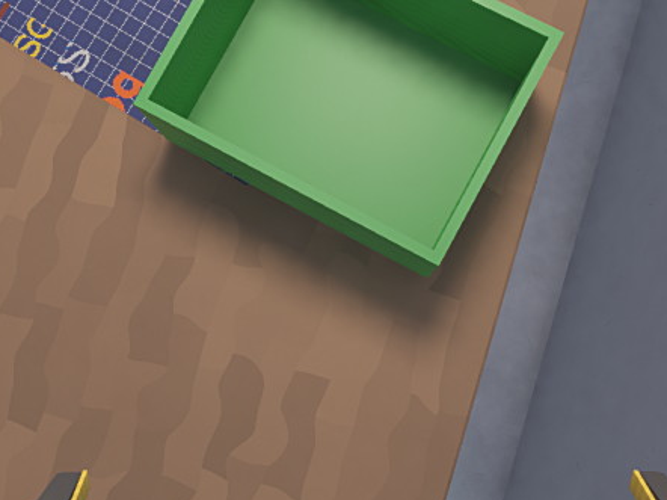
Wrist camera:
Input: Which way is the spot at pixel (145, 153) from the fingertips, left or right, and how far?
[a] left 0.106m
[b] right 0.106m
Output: [a] left 0.106m
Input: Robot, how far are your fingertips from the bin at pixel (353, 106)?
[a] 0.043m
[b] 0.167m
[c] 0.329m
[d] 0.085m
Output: [c] 0.329m
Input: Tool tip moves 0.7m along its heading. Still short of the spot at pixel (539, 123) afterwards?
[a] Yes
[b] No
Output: [b] No
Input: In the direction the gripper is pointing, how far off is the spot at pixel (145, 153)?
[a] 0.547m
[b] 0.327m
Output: [b] 0.327m
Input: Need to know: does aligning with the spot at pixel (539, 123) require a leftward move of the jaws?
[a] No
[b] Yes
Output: [a] No
